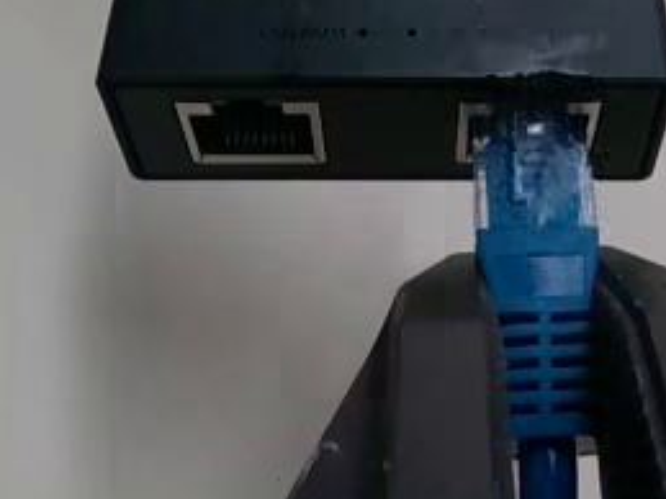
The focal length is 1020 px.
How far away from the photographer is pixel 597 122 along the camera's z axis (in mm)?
101

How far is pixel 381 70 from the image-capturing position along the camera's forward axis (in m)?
0.099

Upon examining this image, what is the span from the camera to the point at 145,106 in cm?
10.4

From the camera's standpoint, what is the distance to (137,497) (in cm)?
14.7

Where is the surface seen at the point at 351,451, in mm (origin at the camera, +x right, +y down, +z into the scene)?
(1, 14, 71)

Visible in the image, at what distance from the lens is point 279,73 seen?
10.0 cm

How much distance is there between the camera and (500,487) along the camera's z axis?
0.064 m

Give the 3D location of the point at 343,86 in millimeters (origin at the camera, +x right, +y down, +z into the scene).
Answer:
(1, -16, 100)

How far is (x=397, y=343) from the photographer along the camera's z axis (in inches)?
3.07

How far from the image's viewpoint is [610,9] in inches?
3.95

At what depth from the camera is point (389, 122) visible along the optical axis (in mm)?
105

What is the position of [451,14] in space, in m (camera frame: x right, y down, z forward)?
(0.012, -0.024, 0.101)
